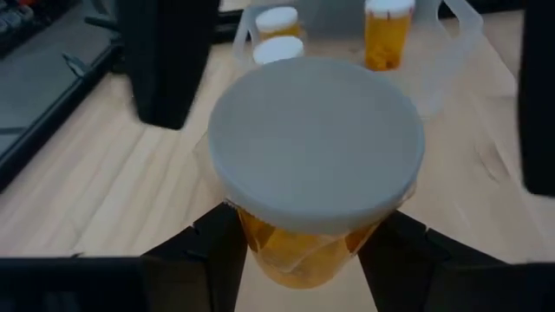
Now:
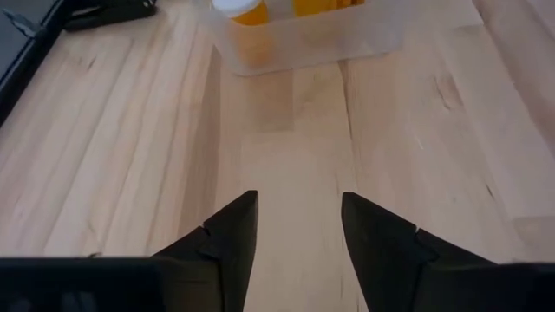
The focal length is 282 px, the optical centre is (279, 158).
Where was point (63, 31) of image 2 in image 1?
[109, 73]
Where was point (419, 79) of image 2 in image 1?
[459, 145]
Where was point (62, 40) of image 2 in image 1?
[107, 81]
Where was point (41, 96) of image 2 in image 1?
[77, 130]
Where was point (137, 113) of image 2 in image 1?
[165, 155]
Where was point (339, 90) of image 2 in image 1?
hidden
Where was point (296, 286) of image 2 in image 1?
out of view
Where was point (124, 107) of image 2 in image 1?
[154, 148]
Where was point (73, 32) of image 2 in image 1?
[118, 74]
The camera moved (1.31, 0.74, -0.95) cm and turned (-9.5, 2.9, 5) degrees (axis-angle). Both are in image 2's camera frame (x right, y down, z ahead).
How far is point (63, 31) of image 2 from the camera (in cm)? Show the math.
In image 1: (109, 73)
Lens distortion: small
With the camera's turn undone = (109, 73) rotated by (9.5, -2.9, -5) degrees = (67, 33)
Parallax in x = 67 - 63 = 4 px, too small to triangulate
Depth ~ 40.1 cm
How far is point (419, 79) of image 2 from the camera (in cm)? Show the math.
In image 1: (459, 145)
Lens distortion: small
With the camera's turn undone = (459, 145) rotated by (9.5, -2.9, -5) degrees = (440, 83)
Parallax in x = 440 - 419 = 21 px
Pixels from centre = 440 - 279 = 161 px
Depth = (focal length * move right - pixels from centre * move ahead) / parallax = (282 * 1.31 - 161 * (-0.95)) / 21 = (369.42 - (-152.95)) / 21 = 522.37 / 21 = 24.9 cm
